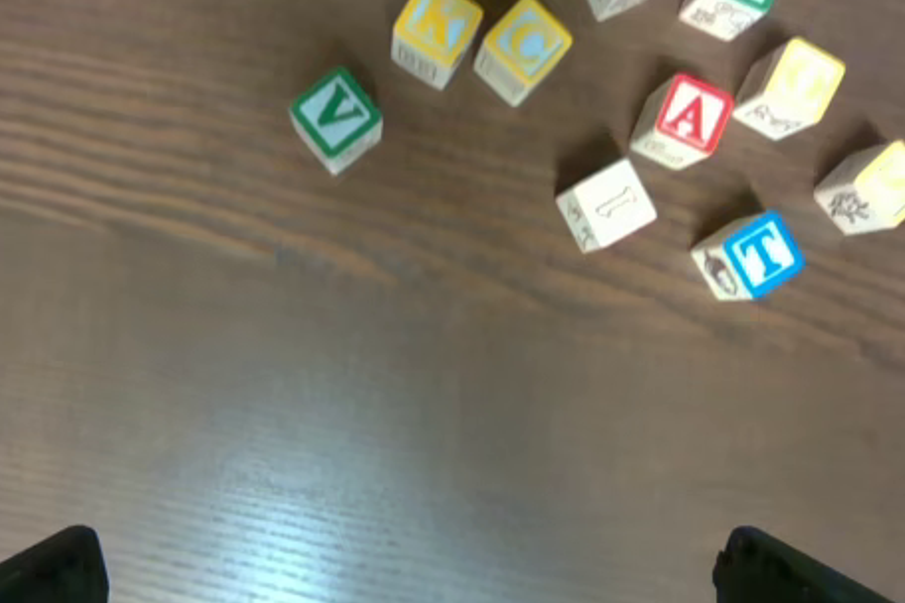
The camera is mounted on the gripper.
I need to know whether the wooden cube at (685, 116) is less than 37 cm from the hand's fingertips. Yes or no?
yes
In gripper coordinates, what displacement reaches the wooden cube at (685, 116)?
right: 12.5 cm, up: 3.5 cm and forward: 23.1 cm
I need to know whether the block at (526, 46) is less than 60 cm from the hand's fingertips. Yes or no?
yes
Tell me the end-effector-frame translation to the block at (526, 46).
right: 5.3 cm, up: 6.3 cm and forward: 23.8 cm
